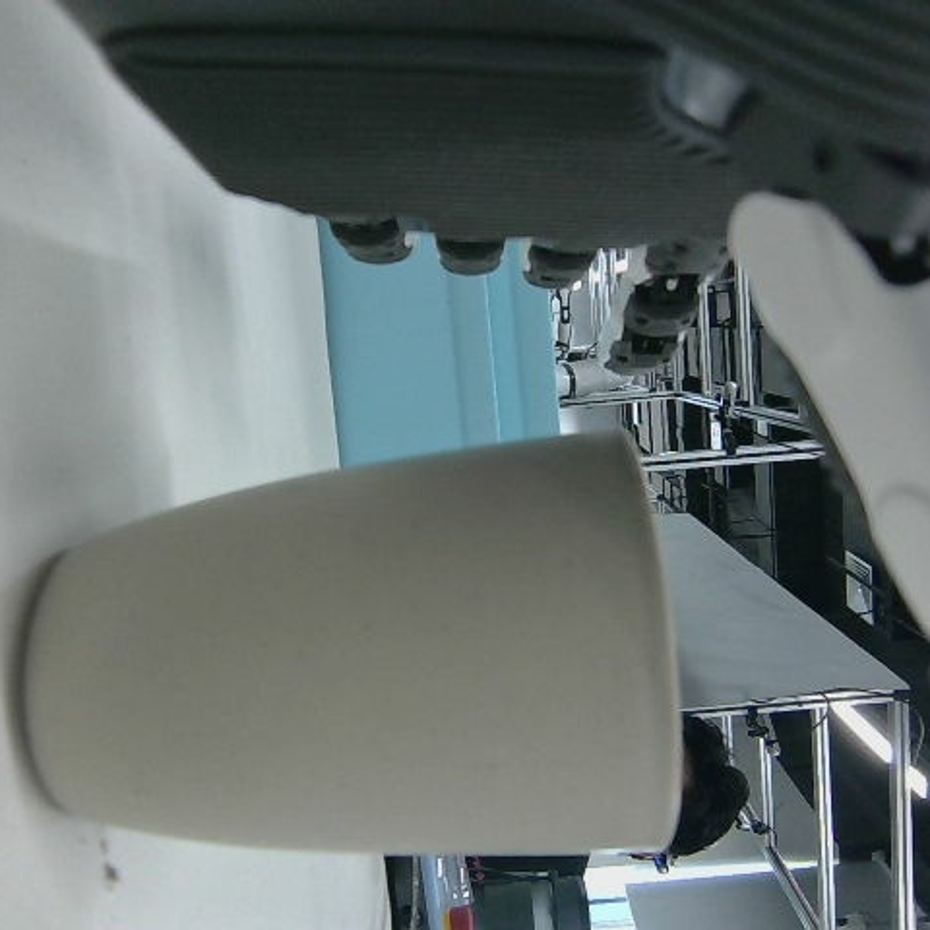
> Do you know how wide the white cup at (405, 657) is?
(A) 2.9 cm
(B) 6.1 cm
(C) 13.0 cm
(B) 6.1 cm
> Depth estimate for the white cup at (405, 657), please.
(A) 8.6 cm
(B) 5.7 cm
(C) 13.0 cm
(C) 13.0 cm
